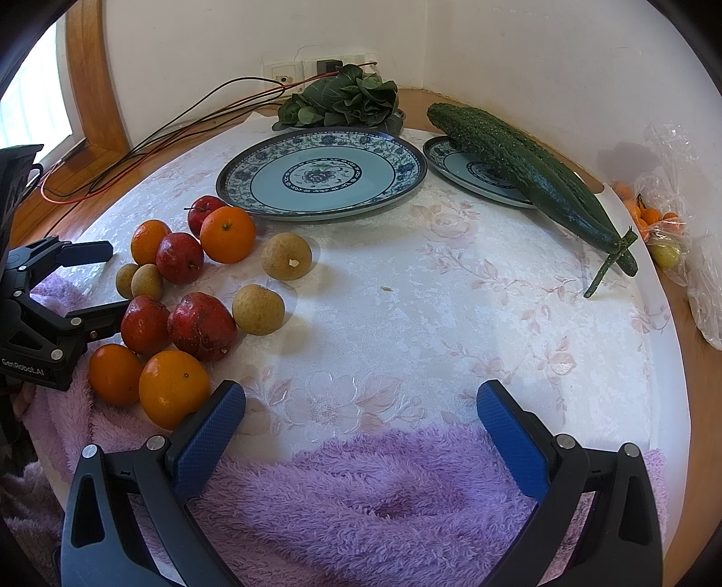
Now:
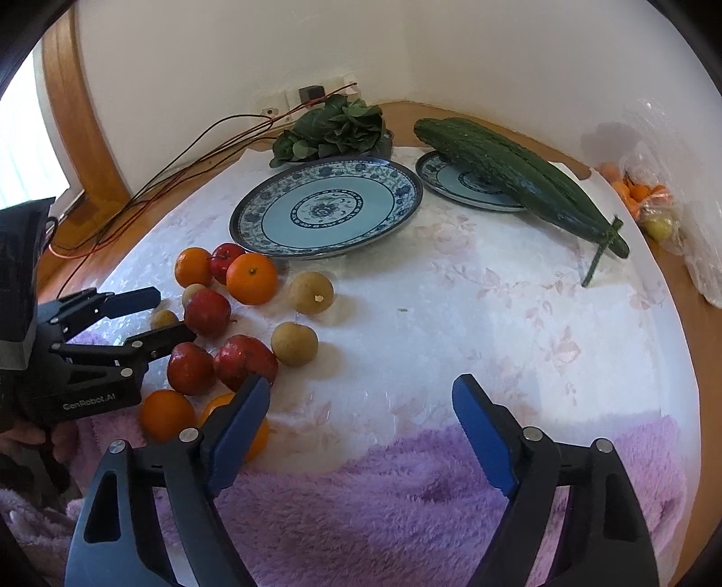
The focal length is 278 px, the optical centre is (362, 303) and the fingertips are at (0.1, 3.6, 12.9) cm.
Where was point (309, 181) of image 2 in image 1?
[309, 147]
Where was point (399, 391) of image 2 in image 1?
[369, 380]
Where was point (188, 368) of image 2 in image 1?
[143, 323]
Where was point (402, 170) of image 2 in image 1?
[408, 148]
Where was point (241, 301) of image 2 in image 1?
[211, 256]
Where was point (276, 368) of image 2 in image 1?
[234, 334]
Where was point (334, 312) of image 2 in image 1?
[309, 281]
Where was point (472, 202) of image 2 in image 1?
[478, 190]
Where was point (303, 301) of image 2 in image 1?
[276, 263]
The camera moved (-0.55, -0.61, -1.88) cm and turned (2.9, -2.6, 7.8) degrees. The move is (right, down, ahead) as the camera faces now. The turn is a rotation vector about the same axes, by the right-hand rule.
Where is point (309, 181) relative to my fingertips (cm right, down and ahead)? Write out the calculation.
Same point in image 1: (309, 147)
Lens distortion: too large to triangulate
Depth: about 28.2 cm
Right of the camera: about -5.8 cm
Down from the camera: about -13.5 cm
From the fingertips = (right, down, depth) - fingertips = (-5.8, -13.5, 28.2) - (0.1, 3.6, 12.9) = (-5.9, -17.1, 15.3) cm
Would the fingertips close on that exact spot? no
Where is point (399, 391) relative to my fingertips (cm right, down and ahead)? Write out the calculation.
Same point in image 1: (369, 380)
Lens distortion: small
Without the rotation = (369, 380) rotated by (-2.9, 2.6, -7.8) degrees = (393, 393)
Disparity in x = 393 - 399 = -6 px, too small to triangulate
Depth: about 13.4 cm
Right of the camera: about 1.9 cm
Down from the camera: about 4.4 cm
From the fingertips = (right, down, depth) - fingertips = (1.9, 4.4, 13.4) - (0.1, 3.6, 12.9) = (1.8, 0.8, 0.5) cm
Would the fingertips close on that exact spot? yes
